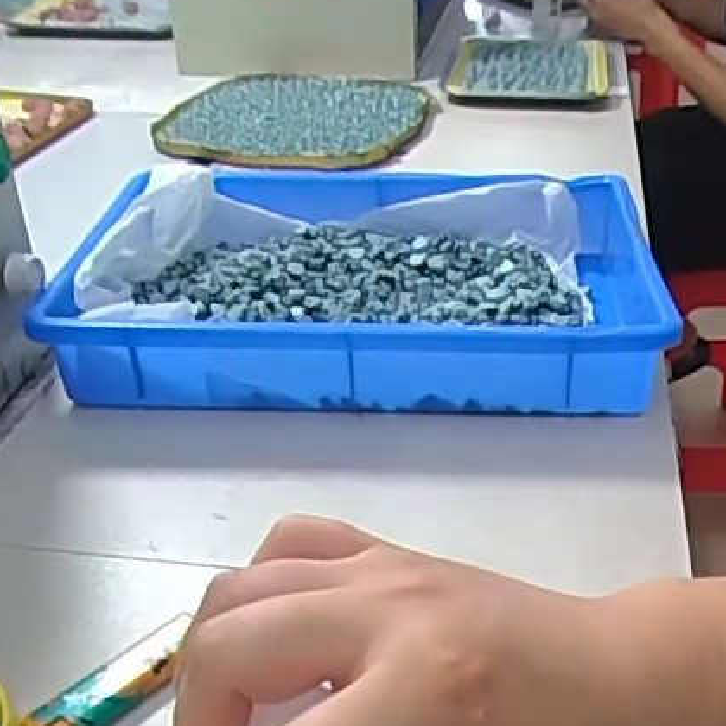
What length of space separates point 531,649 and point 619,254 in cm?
56.6

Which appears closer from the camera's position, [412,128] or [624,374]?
[624,374]

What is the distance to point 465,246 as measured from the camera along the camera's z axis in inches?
27.69

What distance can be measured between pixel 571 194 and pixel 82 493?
1.331 ft

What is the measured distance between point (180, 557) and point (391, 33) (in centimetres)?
96.1

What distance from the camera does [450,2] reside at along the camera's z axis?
1.484 meters

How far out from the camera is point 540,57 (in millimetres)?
1225

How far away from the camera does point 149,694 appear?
387 millimetres

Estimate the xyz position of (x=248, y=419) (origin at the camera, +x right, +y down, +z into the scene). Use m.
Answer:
(-0.067, 0.033, 0.568)

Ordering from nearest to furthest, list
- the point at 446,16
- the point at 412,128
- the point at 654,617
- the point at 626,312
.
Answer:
1. the point at 654,617
2. the point at 626,312
3. the point at 412,128
4. the point at 446,16

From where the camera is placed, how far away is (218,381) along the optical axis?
0.563 m

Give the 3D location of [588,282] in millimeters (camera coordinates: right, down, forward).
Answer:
(165, -59, 703)

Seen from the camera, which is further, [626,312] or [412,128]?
[412,128]

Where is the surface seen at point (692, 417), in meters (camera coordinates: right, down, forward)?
(0.686, 0.113, 1.976)

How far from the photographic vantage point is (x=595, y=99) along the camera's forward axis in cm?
108.3

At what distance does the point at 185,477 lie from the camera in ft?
1.721

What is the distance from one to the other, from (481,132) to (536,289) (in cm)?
49.6

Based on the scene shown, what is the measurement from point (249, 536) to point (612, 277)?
0.368 metres

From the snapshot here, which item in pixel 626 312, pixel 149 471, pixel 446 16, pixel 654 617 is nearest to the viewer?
pixel 654 617

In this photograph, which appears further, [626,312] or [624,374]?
[626,312]

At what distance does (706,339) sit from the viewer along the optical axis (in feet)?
5.942

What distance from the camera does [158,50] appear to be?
1388mm

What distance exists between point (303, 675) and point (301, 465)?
12.63 inches
